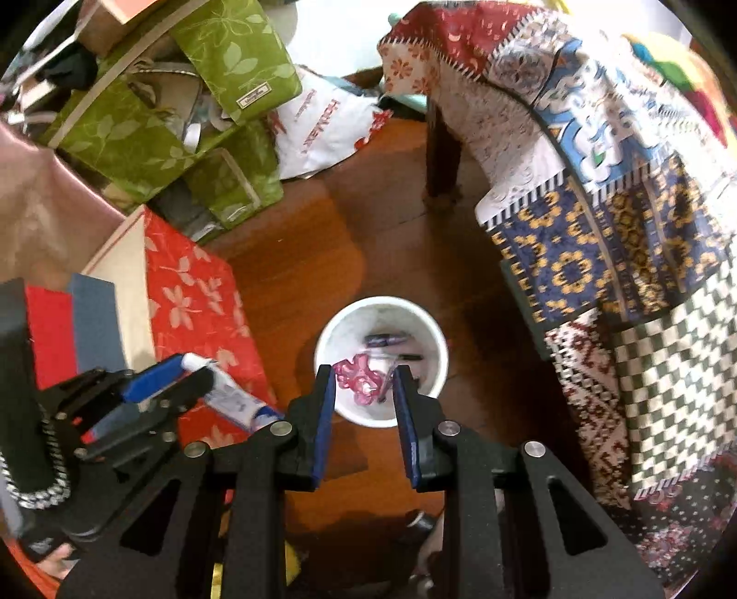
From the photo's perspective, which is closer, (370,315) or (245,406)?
(245,406)

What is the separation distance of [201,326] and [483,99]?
0.54 metres

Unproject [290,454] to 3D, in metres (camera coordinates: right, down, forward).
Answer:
(-0.019, 0.041, 0.069)

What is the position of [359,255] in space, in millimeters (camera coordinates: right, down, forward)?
(-1, -112, 647)

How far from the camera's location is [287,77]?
0.35 metres

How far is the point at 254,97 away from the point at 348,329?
1.404 ft

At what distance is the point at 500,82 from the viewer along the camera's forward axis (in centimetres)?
20.0

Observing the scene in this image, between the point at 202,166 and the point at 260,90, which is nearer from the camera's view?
the point at 260,90

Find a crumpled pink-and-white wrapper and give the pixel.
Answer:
(359, 376)

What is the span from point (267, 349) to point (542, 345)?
60.7cm

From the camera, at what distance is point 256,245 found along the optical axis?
0.70 m

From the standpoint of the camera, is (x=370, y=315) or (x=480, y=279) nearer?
(x=370, y=315)

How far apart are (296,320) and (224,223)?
353 mm

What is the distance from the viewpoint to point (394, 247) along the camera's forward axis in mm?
637

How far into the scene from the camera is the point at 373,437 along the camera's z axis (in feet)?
1.78

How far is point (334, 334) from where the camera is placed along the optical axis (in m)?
0.42

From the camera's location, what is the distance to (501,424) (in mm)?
497

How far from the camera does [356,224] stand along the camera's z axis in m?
0.67
